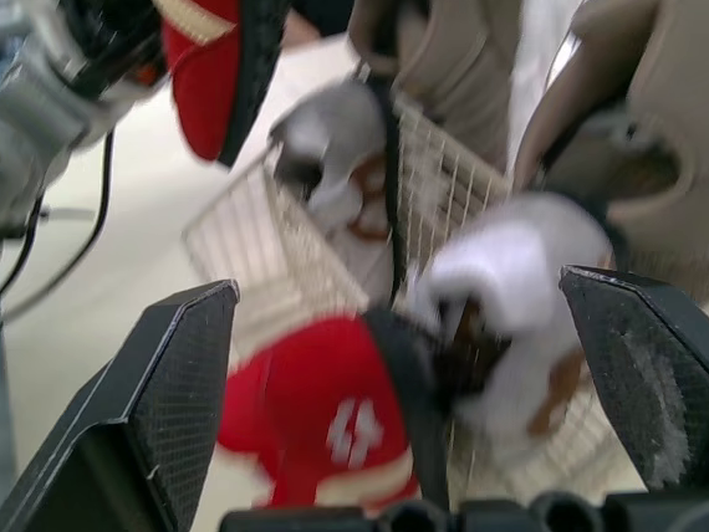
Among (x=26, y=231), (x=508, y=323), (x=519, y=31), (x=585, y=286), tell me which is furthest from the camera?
(x=26, y=231)

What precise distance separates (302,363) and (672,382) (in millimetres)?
100

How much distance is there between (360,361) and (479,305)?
0.039m

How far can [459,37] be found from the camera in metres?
0.223

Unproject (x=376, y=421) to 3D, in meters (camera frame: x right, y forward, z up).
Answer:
(0.006, 0.142, -0.046)

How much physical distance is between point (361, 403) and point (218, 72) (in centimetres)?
14.4

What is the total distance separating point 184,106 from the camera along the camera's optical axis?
0.215m

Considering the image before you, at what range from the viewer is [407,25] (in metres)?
0.257

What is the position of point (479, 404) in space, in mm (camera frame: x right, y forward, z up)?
(43, 166, -48)

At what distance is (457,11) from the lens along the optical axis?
216mm

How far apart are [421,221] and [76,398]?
0.268 meters

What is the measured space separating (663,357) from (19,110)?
33.2 cm

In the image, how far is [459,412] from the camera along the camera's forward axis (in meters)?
0.171

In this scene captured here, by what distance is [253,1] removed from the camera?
182 millimetres

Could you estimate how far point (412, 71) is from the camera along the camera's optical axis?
25.1 cm

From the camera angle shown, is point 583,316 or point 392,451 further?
point 392,451

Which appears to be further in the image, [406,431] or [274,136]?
[274,136]

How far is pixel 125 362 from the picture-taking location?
2.61 inches

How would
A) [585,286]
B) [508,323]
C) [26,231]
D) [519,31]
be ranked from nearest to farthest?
[585,286]
[508,323]
[519,31]
[26,231]

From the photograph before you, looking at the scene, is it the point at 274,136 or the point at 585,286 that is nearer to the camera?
the point at 585,286

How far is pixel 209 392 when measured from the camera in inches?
3.42

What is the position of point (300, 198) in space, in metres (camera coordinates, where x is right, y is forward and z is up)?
(-0.031, 0.279, 0.039)

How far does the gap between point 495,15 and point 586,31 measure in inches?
3.63
